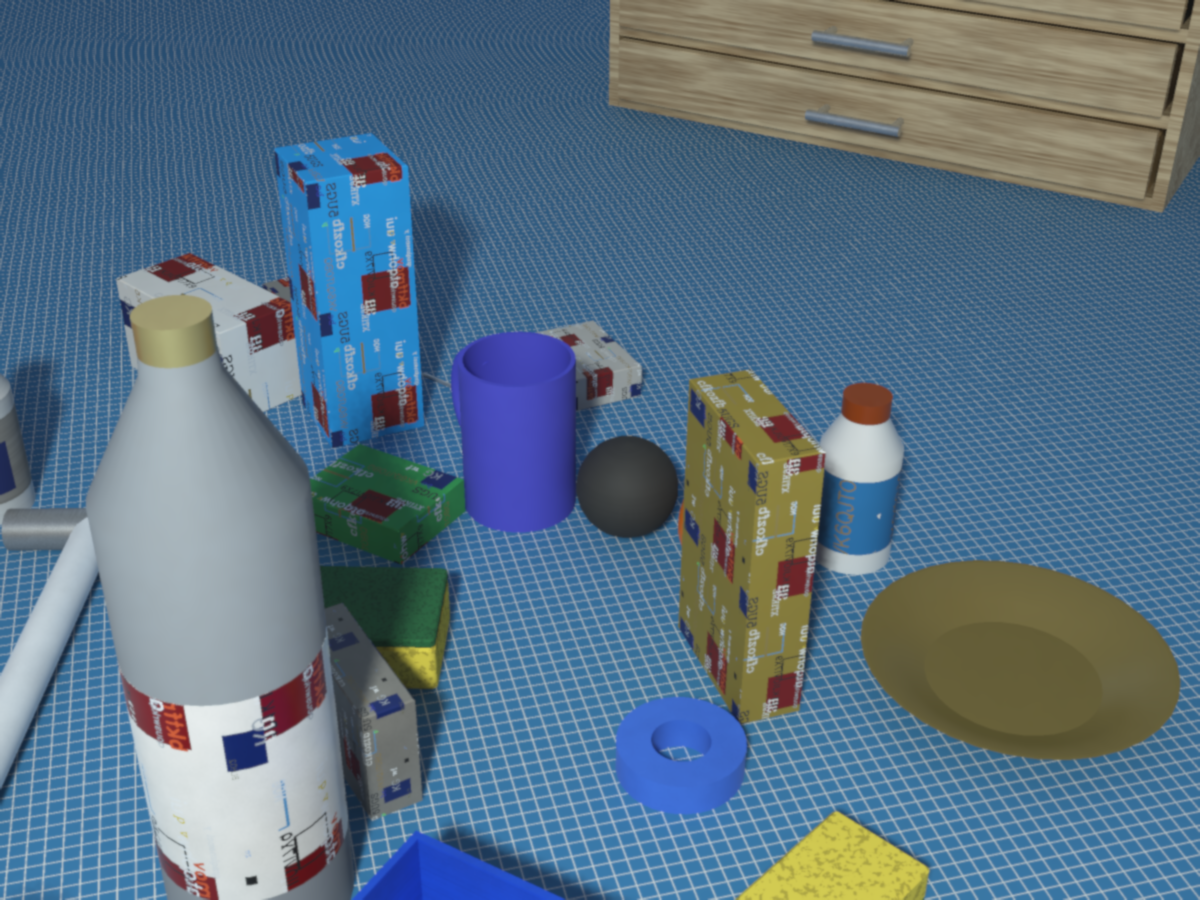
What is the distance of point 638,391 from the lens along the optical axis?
113.5 centimetres

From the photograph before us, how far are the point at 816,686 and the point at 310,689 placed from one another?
33.3 centimetres

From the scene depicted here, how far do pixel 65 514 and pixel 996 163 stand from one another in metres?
0.986

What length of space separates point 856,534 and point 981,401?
261 millimetres

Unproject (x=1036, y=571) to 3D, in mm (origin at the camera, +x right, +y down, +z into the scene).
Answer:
(268, 75, 913)

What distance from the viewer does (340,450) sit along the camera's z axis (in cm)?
106.8

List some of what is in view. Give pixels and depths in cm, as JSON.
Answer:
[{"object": "bottle", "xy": [859, 483], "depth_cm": 90.9}]

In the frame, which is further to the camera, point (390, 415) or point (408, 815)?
point (390, 415)

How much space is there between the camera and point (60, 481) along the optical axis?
103.0 cm

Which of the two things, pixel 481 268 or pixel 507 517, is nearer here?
pixel 507 517

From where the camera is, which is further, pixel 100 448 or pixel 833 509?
pixel 100 448

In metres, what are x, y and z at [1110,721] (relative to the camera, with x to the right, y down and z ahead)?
(0.280, 0.149, 0.816)

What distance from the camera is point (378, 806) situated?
0.758m

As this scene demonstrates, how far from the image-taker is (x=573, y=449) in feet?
3.219

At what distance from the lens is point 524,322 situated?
48.94 inches

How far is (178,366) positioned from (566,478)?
1.473ft

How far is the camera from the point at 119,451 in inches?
22.46

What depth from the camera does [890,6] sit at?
1487 millimetres
